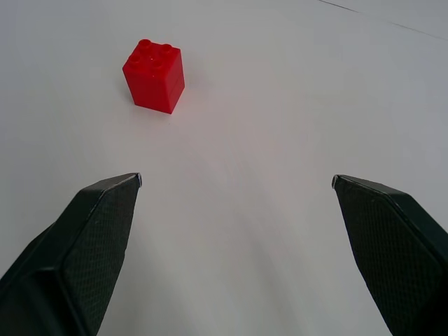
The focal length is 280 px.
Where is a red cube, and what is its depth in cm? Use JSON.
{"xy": [152, 70], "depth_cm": 18.4}
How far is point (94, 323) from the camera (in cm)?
6.4
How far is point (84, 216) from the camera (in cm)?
6.3
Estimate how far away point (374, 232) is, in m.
0.07
